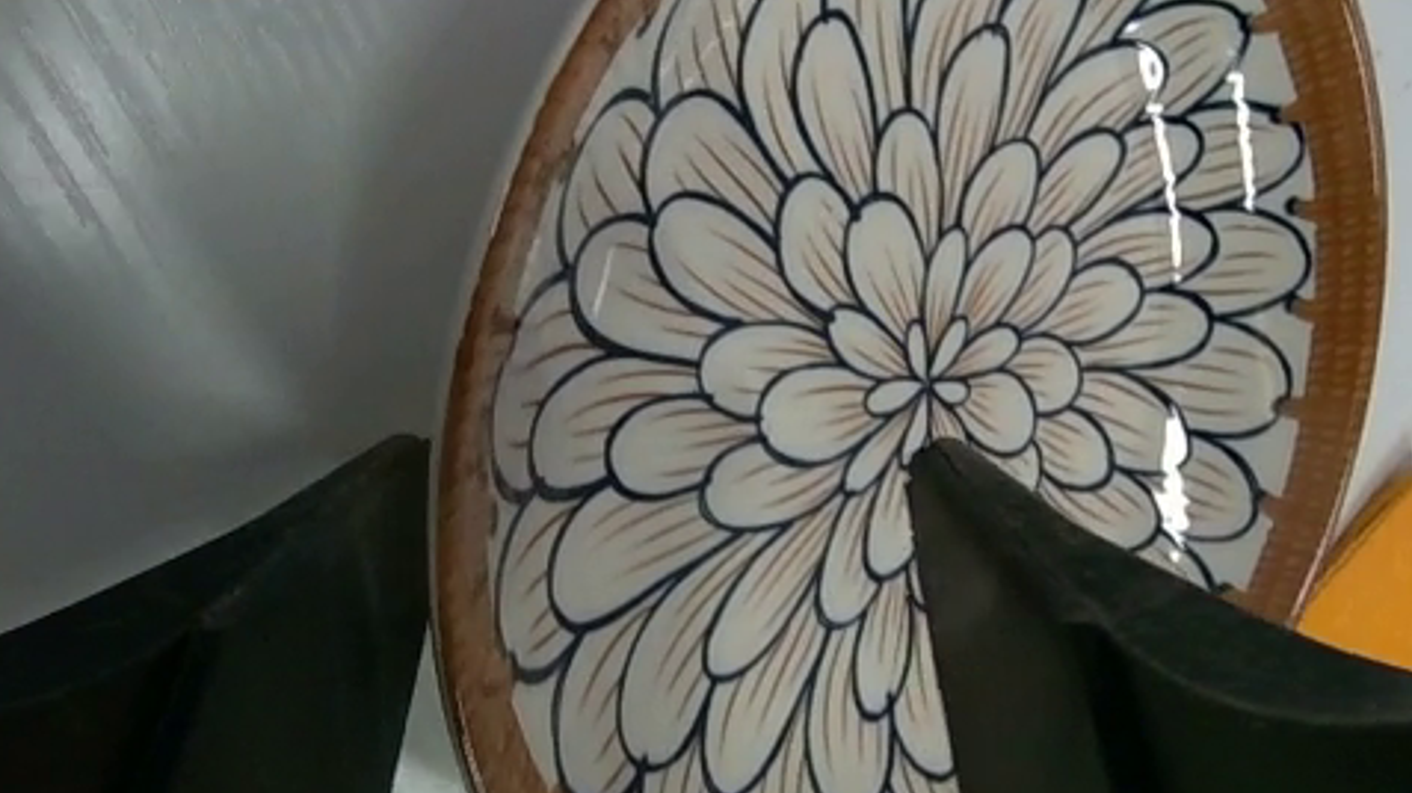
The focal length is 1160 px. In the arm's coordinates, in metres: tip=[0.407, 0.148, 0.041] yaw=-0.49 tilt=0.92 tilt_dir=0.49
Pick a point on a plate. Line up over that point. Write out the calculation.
Plate: pixel (922, 282)
Where the gripper would land: (599, 424)
Offset right in the image ≈ 0.067 m
Offset up in the image ≈ 0.015 m
Image right, in the arm's axes = (cos(yaw), sin(yaw)) = (cos(-0.49), sin(-0.49)) = (0.882, -0.471)
Image up, in the arm's axes = (-sin(yaw), cos(yaw)) = (0.471, 0.882)
Move = offset right × image right + offset up × image up = 0.067 × (0.882, -0.471) + 0.015 × (0.471, 0.882) = (0.066, -0.018) m
Goal = tip + move = (0.407, 0.148) + (0.066, -0.018) = (0.473, 0.130) m
Distance to move = √(0.066² + (-0.018)²) = 0.068 m
Lined up before the move (within 0.02 m)? 0.068 ≥ 0.02, so no
